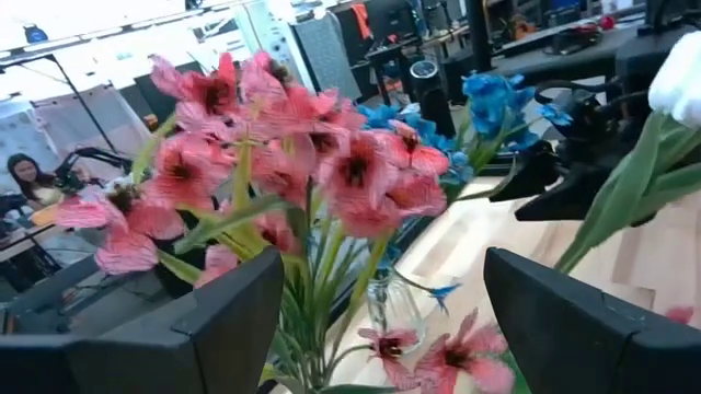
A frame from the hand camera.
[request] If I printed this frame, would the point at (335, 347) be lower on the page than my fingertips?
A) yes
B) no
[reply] A
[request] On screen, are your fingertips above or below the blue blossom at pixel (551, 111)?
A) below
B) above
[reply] A
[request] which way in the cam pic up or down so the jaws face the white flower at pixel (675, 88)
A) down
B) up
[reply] B
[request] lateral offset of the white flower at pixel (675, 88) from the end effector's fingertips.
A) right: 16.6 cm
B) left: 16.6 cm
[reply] A
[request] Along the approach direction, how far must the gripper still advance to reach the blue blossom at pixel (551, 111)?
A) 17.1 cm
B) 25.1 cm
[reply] B
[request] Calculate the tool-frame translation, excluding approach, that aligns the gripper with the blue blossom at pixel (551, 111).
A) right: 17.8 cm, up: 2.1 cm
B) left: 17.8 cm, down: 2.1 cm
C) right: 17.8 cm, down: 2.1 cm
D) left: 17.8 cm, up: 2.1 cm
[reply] A
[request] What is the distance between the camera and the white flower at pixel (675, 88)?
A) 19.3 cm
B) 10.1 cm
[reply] A
